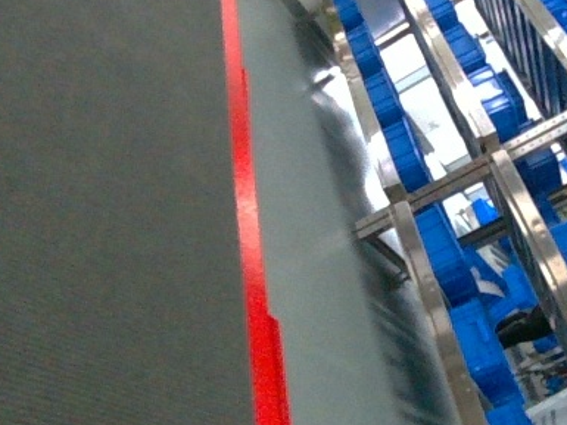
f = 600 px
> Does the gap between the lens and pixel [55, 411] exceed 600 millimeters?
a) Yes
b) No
b
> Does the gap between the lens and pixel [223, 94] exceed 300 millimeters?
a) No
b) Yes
b
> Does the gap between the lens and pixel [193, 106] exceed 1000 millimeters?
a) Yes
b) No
b
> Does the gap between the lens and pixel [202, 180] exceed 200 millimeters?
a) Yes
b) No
a
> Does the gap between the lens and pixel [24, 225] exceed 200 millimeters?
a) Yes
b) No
a
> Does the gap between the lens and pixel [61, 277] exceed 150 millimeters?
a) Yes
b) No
a
